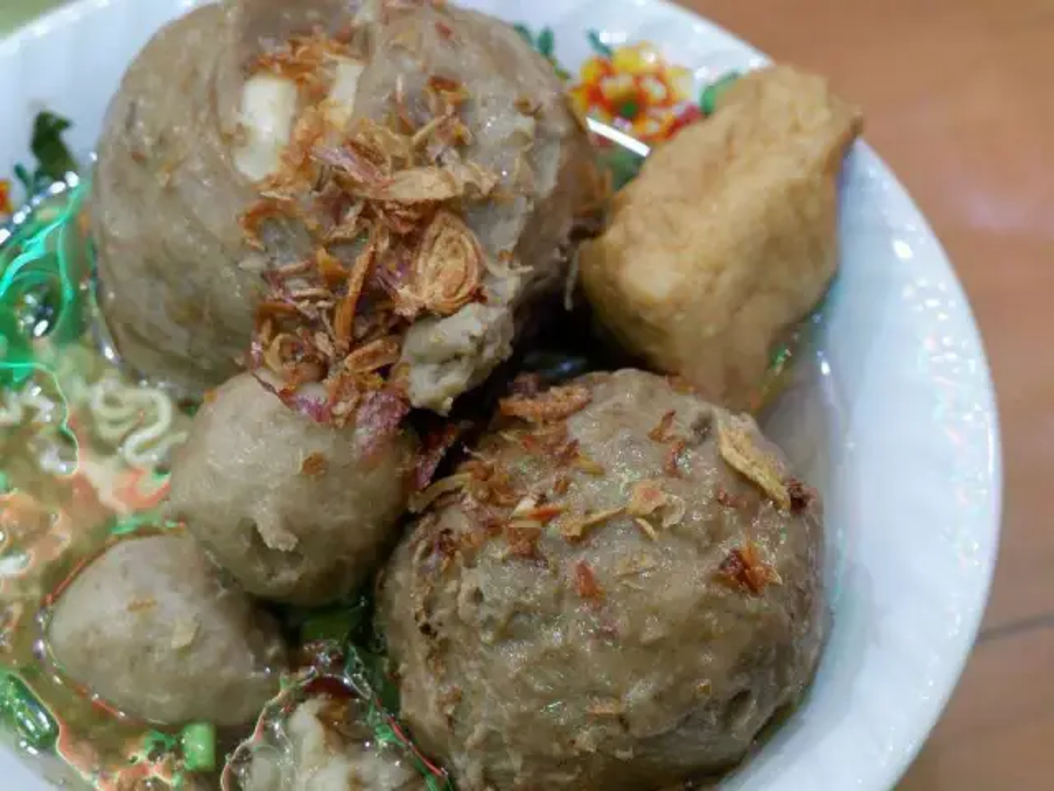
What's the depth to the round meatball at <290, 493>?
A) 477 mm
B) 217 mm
B
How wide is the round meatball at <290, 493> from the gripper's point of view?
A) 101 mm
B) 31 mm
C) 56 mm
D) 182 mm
B
